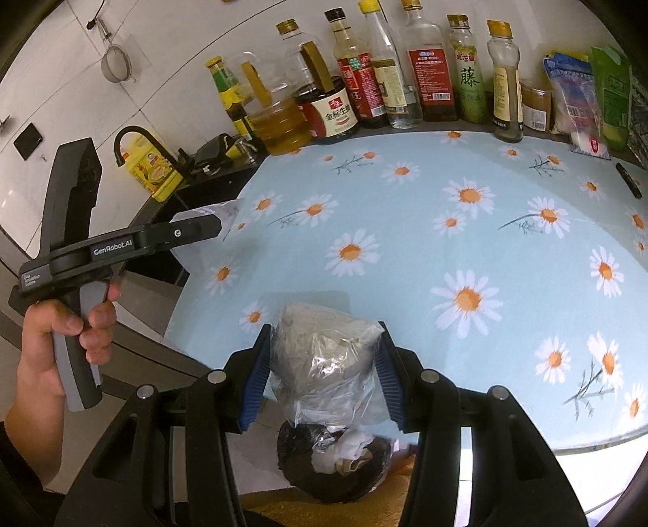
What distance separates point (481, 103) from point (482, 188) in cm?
20.2

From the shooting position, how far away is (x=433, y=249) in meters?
0.231

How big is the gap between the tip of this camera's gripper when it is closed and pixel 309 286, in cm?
13.8

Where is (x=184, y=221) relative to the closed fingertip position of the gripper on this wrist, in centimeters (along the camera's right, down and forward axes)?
(-10.1, -7.2, 3.1)

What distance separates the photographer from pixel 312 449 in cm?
49.8

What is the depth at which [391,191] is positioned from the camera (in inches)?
11.76

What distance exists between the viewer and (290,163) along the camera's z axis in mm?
441

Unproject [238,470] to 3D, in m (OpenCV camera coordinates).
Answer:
(-0.408, 0.995, 0.877)

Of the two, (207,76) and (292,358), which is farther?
(207,76)

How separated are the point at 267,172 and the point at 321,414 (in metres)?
0.452

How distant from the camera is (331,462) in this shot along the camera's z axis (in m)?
0.456

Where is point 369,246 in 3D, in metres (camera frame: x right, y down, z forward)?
(0.051, -0.024, 0.264)

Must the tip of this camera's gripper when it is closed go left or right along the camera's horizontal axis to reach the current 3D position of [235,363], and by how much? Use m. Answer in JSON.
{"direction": "left", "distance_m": 0.034}

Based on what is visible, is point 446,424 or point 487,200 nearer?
point 446,424

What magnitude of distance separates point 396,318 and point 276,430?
105.6cm

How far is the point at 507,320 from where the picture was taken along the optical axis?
0.539ft

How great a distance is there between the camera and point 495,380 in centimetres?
14.5

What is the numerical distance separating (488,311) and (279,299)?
211 millimetres

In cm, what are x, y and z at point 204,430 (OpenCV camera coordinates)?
(-3.0, 4.1, 4.8)

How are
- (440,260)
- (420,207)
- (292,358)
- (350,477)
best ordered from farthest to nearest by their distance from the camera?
1. (350,477)
2. (420,207)
3. (440,260)
4. (292,358)

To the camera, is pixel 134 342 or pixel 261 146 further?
pixel 134 342

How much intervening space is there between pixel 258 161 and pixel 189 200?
1.102 ft

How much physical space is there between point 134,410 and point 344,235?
0.864 feet

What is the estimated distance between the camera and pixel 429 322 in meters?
0.195

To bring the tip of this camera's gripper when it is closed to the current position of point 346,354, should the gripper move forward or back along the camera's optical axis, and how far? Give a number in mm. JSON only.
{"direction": "back", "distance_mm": 38}

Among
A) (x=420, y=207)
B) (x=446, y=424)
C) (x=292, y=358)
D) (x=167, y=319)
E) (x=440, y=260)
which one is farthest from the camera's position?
(x=167, y=319)

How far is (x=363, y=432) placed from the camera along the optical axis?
0.544ft
